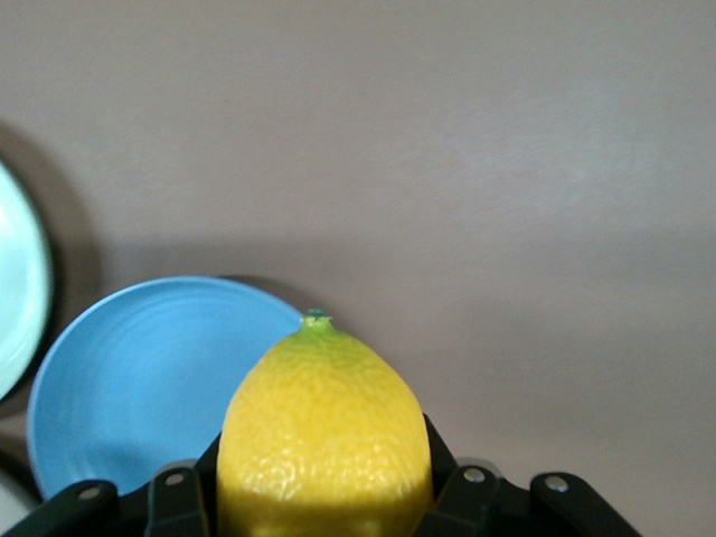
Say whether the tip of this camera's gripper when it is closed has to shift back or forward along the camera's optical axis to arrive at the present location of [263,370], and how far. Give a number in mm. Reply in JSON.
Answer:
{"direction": "back", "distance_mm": 41}

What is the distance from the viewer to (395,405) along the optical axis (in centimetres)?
11.7

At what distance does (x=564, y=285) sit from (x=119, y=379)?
0.28 metres

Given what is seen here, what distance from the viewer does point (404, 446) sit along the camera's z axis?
0.11m

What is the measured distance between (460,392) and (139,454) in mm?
207

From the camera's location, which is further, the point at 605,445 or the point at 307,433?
the point at 605,445

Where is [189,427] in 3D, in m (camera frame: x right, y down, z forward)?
(-0.108, 0.099, 0.271)

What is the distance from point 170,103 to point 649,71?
0.907 ft

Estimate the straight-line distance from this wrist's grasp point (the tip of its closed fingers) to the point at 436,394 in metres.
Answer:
0.13

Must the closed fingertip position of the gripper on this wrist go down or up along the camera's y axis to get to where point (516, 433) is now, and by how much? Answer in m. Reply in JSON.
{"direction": "down", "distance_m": 0.045}

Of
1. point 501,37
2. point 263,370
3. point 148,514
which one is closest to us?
point 148,514

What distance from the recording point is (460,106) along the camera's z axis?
0.25 m

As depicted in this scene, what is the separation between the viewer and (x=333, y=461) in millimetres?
101

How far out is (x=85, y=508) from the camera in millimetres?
99

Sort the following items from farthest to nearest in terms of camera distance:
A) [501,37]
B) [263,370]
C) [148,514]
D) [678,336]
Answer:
[678,336] > [501,37] > [263,370] > [148,514]

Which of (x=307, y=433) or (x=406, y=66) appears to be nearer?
(x=307, y=433)

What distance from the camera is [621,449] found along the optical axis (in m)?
0.28

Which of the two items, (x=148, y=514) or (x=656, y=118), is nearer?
(x=148, y=514)

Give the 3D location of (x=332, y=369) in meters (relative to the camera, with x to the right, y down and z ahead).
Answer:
(-0.008, 0.027, 0.118)

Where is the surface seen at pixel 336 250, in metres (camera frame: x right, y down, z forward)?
(-0.015, -0.012, 0.262)

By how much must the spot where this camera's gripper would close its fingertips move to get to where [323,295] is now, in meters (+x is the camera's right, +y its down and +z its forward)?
(-0.012, -0.044, 0.102)

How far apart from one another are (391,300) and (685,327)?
0.601 ft

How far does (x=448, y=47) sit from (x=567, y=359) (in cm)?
20.1

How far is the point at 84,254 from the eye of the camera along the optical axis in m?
0.27

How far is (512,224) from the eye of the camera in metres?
0.26

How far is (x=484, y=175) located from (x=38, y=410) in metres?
0.30

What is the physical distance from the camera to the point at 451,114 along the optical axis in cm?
25.0
